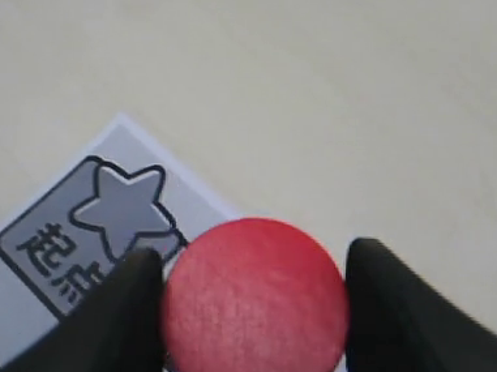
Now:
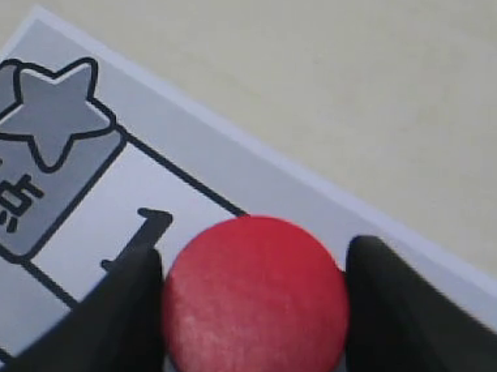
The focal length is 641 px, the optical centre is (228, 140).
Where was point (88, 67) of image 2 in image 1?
[157, 174]
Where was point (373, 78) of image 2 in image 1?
[392, 229]
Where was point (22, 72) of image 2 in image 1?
[102, 169]
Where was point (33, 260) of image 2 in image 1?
hidden
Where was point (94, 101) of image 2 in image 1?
[159, 205]
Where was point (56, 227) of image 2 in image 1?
hidden
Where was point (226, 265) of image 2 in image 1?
moved
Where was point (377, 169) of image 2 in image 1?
hidden
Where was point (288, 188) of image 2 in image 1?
hidden
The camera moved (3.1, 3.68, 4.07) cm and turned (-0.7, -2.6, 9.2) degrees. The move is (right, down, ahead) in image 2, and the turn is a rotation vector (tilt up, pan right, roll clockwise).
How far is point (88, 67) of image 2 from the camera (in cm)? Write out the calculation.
In image 1: (157, 174)
Lens distortion: small
Without the rotation = (157, 174) rotated by (0.7, 2.6, -9.2) degrees = (192, 175)
Disparity in y = 175 - 67 = 108 px
Pixels from centre = 175 - 140 = 35 px
Depth = (focal length * move down - pixels from centre * move ahead) / disparity = (641 * 3.68 - 35 * 4.07) / 108 = (2358.88 - 142.45) / 108 = 2216.43 / 108 = 20.5 cm
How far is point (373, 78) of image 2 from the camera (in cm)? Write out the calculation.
In image 1: (392, 229)
Lens distortion: small
Without the rotation = (392, 229) rotated by (0.7, 2.6, -9.2) degrees = (435, 192)
Disparity in y = 192 - 78 = 114 px
Pixels from centre = 192 - 140 = 52 px
Depth = (focal length * move down - pixels from centre * move ahead) / disparity = (641 * 3.68 - 52 * 4.07) / 114 = (2358.88 - 211.64) / 114 = 2147.24 / 114 = 18.8 cm
